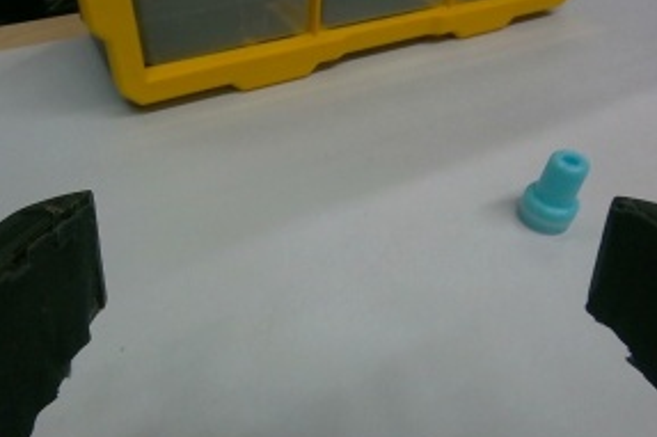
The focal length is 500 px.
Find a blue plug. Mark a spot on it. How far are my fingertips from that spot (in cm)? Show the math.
Where the fingertips would meet: at (345, 223), depth ≈ 11.2 cm
Blue plug: at (548, 204), depth ≈ 23.8 cm
Ahead = object depth − fingertip depth = 23.8 − 11.2 = 12.6 cm
Right of the fingertips ≈ 11.0 cm
Down from the fingertips ≈ -0.1 cm
Distance = √(ahead² + right² + down²) = √(12.6² + 11.0² + (-0.1)²) = 16.7 cm
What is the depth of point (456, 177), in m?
0.274
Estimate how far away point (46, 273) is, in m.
0.073
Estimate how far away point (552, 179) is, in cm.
23.0
